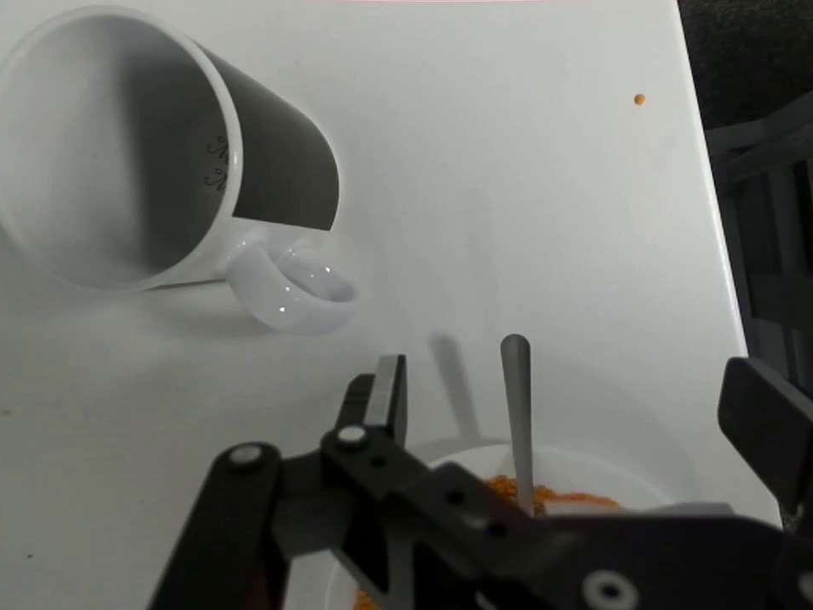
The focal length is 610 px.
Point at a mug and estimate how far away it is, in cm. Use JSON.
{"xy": [160, 172], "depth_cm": 26.9}
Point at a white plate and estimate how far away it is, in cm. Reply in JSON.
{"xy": [570, 471], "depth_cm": 27.9}
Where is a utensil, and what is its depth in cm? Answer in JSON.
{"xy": [513, 344], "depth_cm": 27.6}
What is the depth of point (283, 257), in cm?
21.7
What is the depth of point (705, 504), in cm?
25.6
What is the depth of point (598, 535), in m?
0.09
